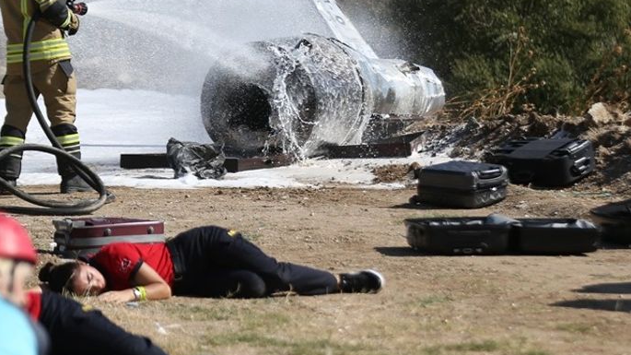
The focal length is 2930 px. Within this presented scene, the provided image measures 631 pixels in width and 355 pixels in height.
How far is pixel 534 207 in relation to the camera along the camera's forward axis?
21823 millimetres

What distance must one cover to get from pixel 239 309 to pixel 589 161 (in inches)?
397

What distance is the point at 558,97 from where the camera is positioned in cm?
3612

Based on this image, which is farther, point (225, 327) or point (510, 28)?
point (510, 28)

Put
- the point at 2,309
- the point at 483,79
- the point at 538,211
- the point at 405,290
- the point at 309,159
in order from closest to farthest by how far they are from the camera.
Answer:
1. the point at 2,309
2. the point at 405,290
3. the point at 538,211
4. the point at 309,159
5. the point at 483,79

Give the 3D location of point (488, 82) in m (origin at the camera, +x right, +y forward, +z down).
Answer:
(2.10, 35.53, -1.15)

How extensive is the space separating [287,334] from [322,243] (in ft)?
18.5

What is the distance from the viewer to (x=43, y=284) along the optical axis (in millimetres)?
14194

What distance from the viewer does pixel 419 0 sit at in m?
40.6

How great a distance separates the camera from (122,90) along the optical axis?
39745mm

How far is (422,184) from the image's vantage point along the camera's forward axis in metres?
22.3

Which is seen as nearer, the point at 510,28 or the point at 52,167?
the point at 52,167

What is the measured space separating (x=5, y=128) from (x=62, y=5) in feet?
3.83

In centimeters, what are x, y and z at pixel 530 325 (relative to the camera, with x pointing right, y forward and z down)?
(99, 1362, 68)

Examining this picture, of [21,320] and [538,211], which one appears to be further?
[538,211]

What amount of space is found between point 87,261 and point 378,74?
13177 millimetres

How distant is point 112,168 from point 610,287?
1219 centimetres

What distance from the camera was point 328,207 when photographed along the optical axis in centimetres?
2245

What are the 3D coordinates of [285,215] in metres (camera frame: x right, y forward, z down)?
(-0.22, 21.30, 0.27)

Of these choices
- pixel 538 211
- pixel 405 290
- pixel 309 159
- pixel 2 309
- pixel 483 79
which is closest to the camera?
pixel 2 309

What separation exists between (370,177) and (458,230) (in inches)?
309

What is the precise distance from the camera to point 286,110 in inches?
1042

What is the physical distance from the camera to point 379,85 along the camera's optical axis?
2774 cm
